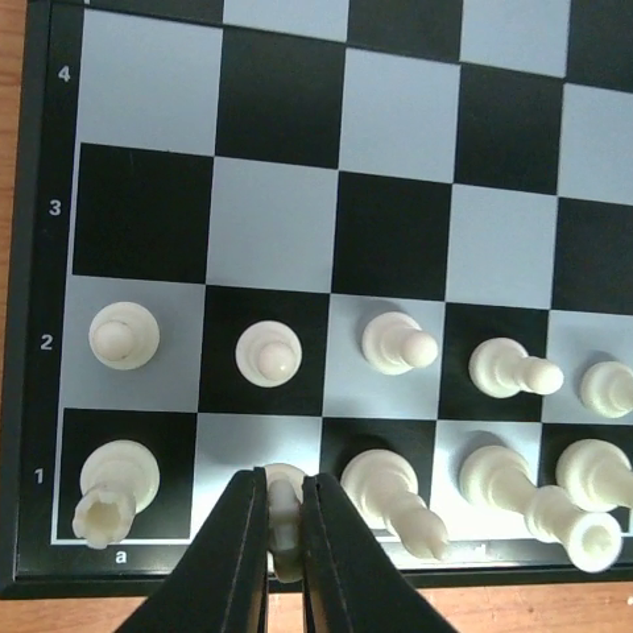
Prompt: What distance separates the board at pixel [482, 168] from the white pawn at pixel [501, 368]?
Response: 54 mm.

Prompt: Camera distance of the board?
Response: 138 mm.

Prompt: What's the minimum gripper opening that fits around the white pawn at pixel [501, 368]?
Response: 13 mm.

